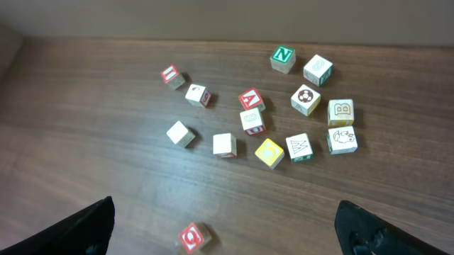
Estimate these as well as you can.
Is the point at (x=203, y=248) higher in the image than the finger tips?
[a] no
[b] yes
a
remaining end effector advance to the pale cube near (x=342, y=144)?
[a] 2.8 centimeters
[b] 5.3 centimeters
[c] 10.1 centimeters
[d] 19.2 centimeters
d
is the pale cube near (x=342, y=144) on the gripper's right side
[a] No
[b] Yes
b
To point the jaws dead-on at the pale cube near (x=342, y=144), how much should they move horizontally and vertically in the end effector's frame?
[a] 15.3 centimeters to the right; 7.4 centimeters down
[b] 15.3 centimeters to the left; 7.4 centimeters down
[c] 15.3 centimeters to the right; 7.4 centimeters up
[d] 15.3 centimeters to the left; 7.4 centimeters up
a
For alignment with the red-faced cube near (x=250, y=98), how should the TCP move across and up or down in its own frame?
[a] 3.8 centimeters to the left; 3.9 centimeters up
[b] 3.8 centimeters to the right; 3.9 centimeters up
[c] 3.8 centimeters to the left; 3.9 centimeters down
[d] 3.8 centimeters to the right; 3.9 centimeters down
d
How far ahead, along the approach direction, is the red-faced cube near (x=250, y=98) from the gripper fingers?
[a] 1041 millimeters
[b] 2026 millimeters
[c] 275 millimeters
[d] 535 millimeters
c
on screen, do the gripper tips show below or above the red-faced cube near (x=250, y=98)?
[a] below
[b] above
a
